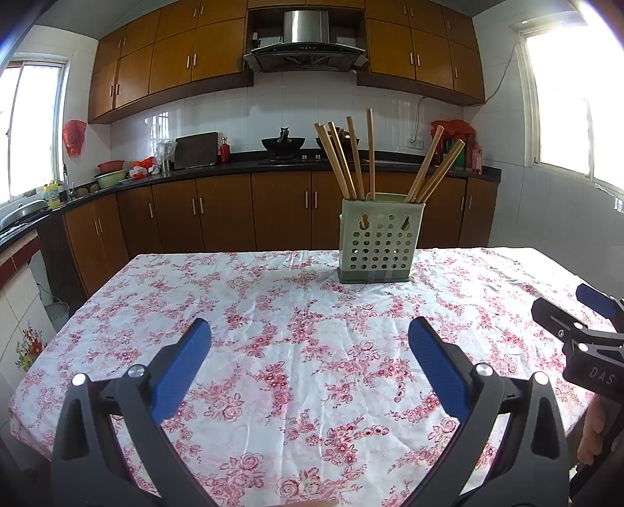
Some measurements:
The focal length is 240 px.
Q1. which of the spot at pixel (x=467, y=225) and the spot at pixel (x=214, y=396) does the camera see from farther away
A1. the spot at pixel (x=467, y=225)

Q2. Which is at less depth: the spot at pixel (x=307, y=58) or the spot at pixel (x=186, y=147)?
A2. the spot at pixel (x=307, y=58)

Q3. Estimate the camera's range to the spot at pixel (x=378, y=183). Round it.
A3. 148 centimeters

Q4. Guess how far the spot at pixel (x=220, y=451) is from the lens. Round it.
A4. 14 centimeters

